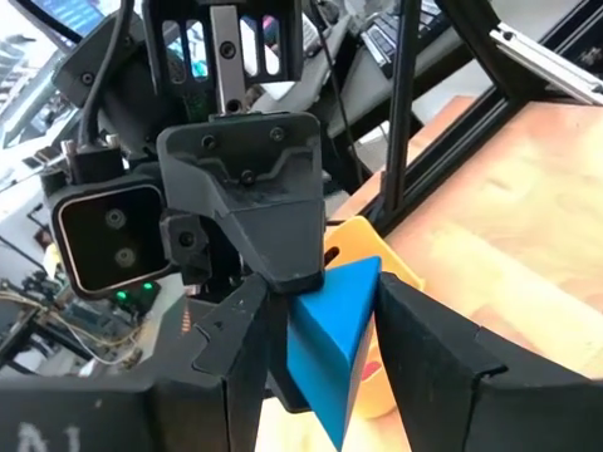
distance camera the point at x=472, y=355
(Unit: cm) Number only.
6.5

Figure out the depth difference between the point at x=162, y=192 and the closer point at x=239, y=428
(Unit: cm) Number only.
10.4

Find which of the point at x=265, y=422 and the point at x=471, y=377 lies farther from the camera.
point at x=265, y=422

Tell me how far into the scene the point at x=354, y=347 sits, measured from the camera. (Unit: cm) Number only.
8.5

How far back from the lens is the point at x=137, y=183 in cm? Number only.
16.4

